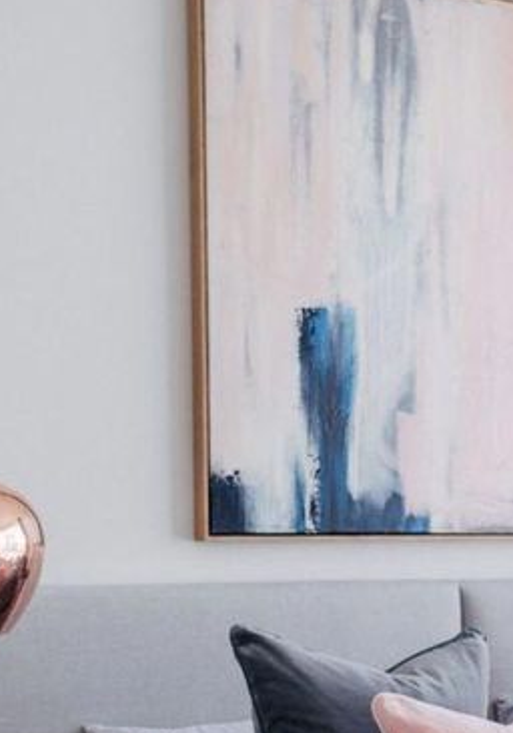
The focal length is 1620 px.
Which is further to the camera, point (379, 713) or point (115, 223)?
point (115, 223)

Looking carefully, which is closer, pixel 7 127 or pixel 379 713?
pixel 379 713

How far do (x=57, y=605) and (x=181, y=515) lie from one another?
33 cm

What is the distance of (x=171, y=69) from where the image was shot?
3.02 meters

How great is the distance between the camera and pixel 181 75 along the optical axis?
119 inches

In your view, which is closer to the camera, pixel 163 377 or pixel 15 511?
pixel 15 511

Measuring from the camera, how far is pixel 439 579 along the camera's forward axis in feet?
10.3

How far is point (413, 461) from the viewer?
3112 mm

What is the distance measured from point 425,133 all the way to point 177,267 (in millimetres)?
612

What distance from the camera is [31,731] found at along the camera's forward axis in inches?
103

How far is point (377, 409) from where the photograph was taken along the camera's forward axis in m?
3.09

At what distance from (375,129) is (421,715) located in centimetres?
129

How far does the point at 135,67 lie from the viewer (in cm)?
299

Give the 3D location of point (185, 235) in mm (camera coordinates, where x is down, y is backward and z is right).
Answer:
(-235, -2987, -127)

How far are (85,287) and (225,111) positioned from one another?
16.9 inches

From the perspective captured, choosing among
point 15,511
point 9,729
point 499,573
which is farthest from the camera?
point 499,573

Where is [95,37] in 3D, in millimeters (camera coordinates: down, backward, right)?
(-577, -2960, -282)

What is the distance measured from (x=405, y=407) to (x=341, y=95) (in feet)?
1.99

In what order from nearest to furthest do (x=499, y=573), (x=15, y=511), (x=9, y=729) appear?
(x=15, y=511), (x=9, y=729), (x=499, y=573)

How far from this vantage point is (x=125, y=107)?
297 centimetres

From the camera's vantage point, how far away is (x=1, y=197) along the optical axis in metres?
2.83

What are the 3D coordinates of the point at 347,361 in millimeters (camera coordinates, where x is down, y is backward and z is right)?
(-9, -3073, 173)

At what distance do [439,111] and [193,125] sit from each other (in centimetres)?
55
